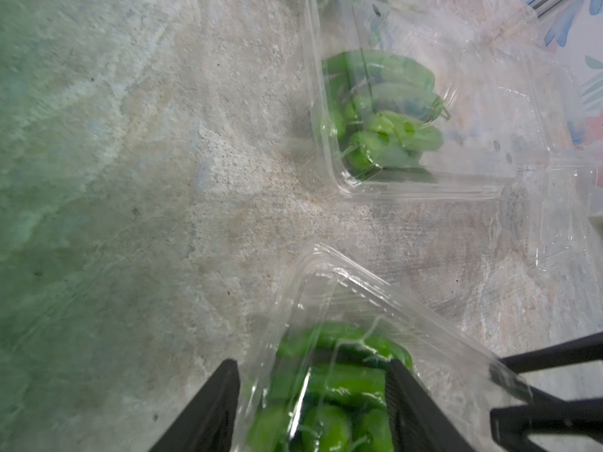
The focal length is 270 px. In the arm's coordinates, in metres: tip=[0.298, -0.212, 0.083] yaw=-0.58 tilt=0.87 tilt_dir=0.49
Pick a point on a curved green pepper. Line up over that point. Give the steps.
Curved green pepper: at (325, 424)
Going straight down, the gripper lands at: (254, 341)
Offset right in the picture ≈ 0.025 m
Offset up in the picture ≈ -0.033 m
Picture right, in the arm's axes = (cos(yaw), sin(yaw)) = (cos(-0.58), sin(-0.58)) = (0.836, -0.548)
Picture up, in the arm's axes = (-sin(yaw), cos(yaw)) = (0.548, 0.836)
Move = offset right * picture right + offset up * picture up = 0.025 * (0.836, -0.548) + (-0.033) * (0.548, 0.836) = (0.003, -0.041) m
Goal = tip + move = (0.298, -0.212) + (0.003, -0.041) = (0.301, -0.253) m
Distance to move = sqrt(0.003^2 + (-0.041)^2) = 0.041 m
Lined up before the move (within 0.02 m)? 0.041 >= 0.02, so no
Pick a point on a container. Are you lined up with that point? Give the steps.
Container: at (331, 290)
Going straight down, the gripper lands at: (254, 341)
Offset right in the picture ≈ 0.052 m
Offset up in the picture ≈ 0.027 m
Picture right, in the arm's axes = (cos(yaw), sin(yaw)) = (cos(-0.58), sin(-0.58)) = (0.836, -0.548)
Picture up, in the arm's axes = (-sin(yaw), cos(yaw)) = (0.548, 0.836)
Move = offset right * picture right + offset up * picture up = 0.052 * (0.836, -0.548) + 0.027 * (0.548, 0.836) = (0.058, -0.006) m
Goal = tip + move = (0.298, -0.212) + (0.058, -0.006) = (0.356, -0.218) m
Distance to move = sqrt(0.058^2 + (-0.006)^2) = 0.058 m
Lined up (within 0.02 m)? 0.058 >= 0.02, so no
